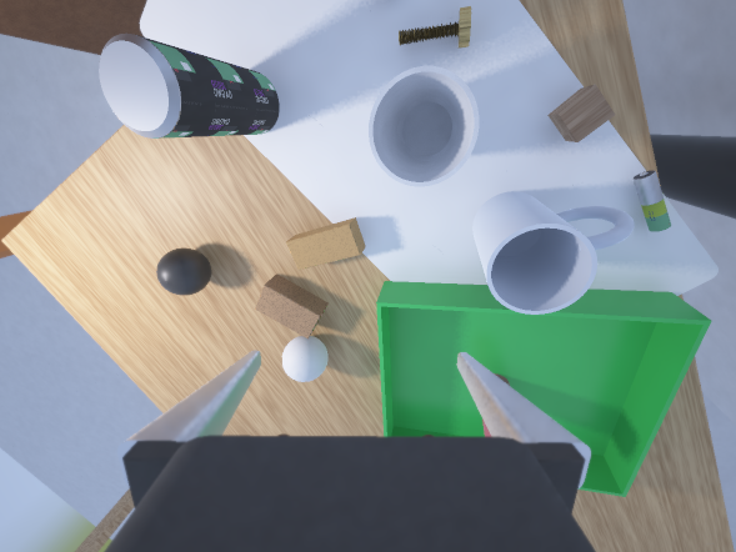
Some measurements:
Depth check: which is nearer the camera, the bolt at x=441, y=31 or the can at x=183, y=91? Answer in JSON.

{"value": "can"}

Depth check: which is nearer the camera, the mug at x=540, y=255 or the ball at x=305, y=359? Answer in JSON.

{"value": "mug"}

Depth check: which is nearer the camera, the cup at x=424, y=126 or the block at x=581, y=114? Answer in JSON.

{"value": "block"}

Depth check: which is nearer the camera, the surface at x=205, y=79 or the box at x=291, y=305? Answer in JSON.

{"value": "surface at x=205, y=79"}

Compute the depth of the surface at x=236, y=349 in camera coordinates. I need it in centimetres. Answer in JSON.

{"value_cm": 44.8}

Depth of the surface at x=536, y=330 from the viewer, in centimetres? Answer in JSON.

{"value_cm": 33.2}

